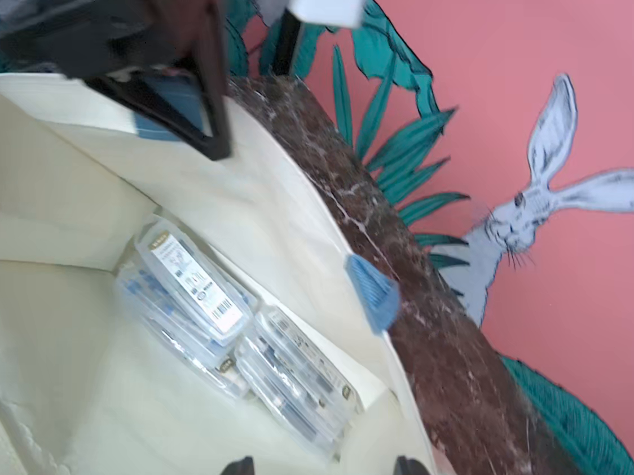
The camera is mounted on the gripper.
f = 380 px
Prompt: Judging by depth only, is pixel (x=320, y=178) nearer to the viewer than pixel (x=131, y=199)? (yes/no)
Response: no

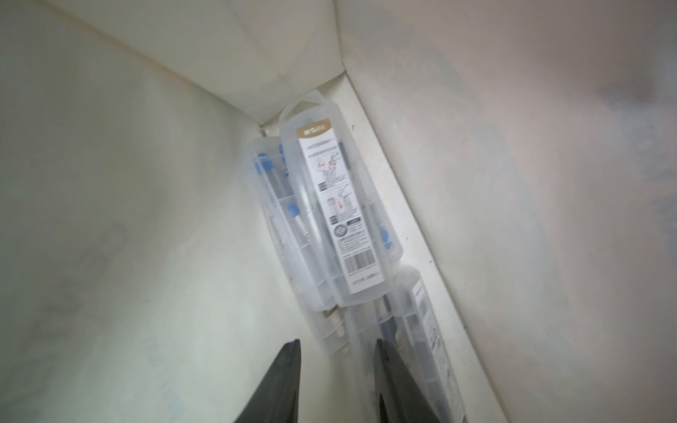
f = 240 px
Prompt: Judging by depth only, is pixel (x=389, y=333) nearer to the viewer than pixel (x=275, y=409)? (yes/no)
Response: no

